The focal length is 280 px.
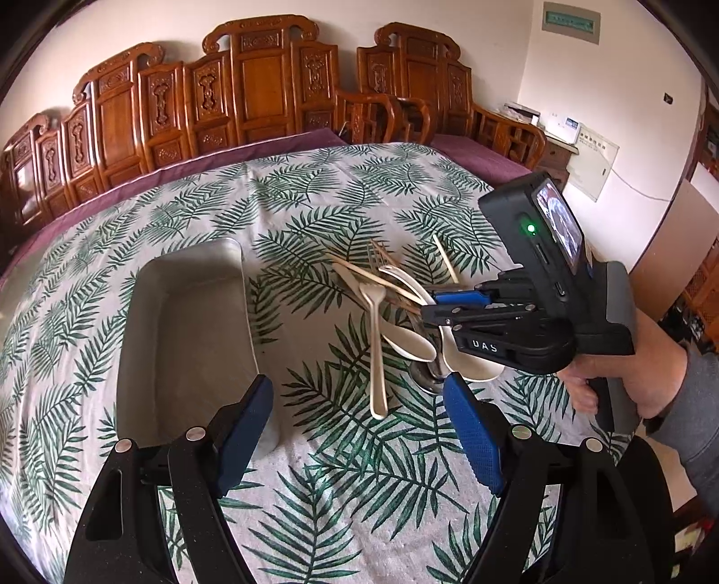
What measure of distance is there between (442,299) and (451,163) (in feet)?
1.770

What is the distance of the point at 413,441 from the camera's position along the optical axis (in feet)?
0.640

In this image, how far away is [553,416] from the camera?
0.205 m

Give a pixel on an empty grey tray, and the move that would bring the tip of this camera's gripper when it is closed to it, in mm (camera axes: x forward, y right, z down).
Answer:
(180, 324), offset (115, -187, -16)

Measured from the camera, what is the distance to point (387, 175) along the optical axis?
1.675 feet

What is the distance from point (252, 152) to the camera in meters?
0.889

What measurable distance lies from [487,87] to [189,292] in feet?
6.453

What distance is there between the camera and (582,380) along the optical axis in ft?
0.471

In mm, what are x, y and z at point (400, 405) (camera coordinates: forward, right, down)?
(215, 34, 82)

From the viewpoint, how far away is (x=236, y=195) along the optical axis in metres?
0.432

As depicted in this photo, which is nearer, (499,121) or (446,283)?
(446,283)

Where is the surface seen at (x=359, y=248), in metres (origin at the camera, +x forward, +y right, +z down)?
(0.345, 0.001, -0.073)

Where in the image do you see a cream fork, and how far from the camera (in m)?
(376, 342), 0.241 m

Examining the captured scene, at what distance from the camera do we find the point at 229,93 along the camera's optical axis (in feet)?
2.719

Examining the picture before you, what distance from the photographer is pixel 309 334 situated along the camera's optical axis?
0.838 feet

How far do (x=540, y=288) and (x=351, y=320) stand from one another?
179 mm

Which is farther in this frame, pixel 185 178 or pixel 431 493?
pixel 185 178

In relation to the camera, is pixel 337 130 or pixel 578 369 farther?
pixel 337 130
